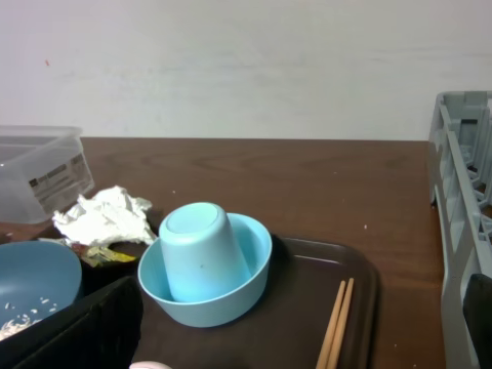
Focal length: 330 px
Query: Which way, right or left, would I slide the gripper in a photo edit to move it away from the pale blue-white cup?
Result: right
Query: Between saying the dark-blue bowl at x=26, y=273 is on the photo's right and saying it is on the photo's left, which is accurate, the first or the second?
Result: the second
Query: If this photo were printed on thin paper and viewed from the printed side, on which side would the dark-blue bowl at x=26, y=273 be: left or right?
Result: left
